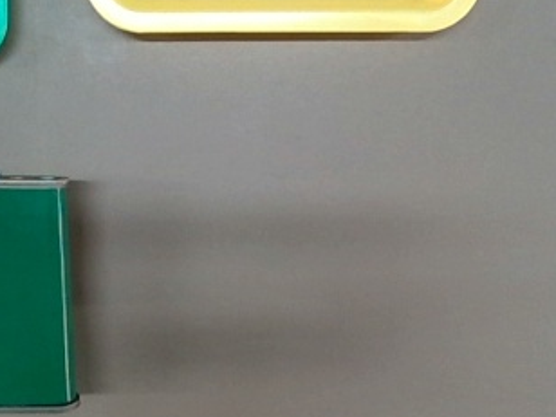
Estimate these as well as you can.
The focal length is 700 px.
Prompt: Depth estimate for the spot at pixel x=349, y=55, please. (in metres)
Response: About 0.508 m.

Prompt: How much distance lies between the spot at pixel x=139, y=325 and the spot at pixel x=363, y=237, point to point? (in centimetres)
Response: Around 18.3 cm, point to point.

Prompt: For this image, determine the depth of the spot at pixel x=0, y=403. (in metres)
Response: The depth is 0.458 m.

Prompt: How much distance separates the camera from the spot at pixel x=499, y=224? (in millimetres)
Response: Depth: 540 mm.

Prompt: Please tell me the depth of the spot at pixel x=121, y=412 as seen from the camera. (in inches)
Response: Close to 21.2 in.

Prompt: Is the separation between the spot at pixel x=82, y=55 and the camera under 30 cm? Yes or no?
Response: no

